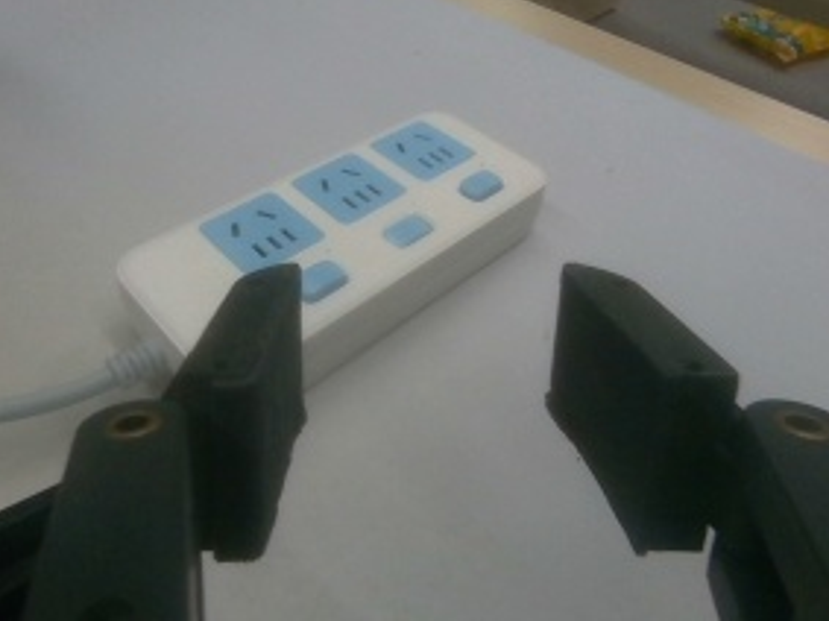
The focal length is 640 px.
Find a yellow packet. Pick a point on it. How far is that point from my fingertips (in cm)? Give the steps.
Where the fingertips would meet: pixel (424, 306), depth ≈ 11.2 cm
Yellow packet: pixel (783, 36), depth ≈ 203.5 cm
Ahead = object depth - fingertip depth = 203.5 - 11.2 = 192.3 cm
Right of the fingertips ≈ 131.0 cm
Down from the fingertips ≈ -75.6 cm
Straight-line distance = √(ahead² + right² + down²) = √(192.3² + 131.0² + (-75.6)²) = 244.7 cm
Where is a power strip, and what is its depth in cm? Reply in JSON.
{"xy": [391, 218], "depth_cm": 24.1}
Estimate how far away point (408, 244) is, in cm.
23.1
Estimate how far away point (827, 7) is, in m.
1.26
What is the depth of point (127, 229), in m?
0.27
